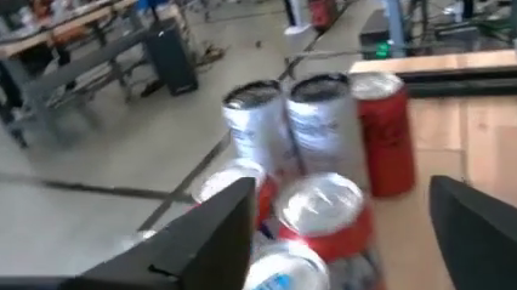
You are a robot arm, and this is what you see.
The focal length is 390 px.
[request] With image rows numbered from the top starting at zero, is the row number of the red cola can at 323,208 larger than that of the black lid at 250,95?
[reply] yes
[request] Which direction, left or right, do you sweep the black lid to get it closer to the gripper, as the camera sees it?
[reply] right
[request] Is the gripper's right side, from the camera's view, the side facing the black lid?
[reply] no
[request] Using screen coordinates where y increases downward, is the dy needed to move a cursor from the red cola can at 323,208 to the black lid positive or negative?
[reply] negative
